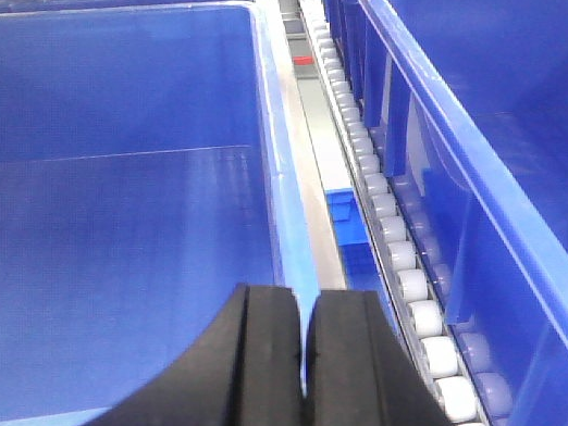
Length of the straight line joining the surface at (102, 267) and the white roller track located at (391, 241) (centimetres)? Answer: 26.4 centimetres
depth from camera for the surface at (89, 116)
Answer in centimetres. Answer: 56.5 centimetres
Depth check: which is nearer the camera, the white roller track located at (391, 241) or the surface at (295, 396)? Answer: the surface at (295, 396)
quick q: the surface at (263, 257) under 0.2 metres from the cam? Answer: no
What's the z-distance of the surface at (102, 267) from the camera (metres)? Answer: 0.471 metres
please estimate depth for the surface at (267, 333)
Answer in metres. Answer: 0.102 metres
